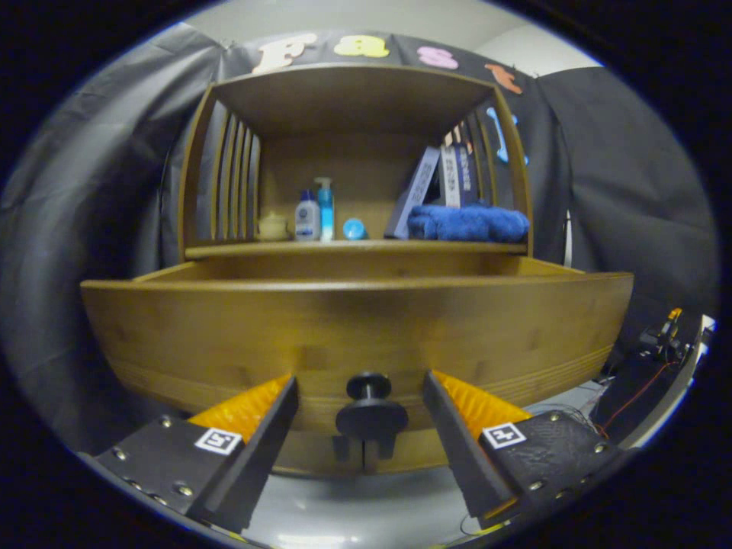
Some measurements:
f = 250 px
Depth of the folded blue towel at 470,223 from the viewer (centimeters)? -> 32.6 cm.
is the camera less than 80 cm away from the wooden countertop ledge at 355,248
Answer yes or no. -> Yes.
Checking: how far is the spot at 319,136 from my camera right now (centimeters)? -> 62.5 cm.
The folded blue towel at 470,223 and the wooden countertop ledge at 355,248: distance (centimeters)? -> 16.7 cm.
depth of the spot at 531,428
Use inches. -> 2.3 in.
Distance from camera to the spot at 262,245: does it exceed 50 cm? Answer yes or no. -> No.
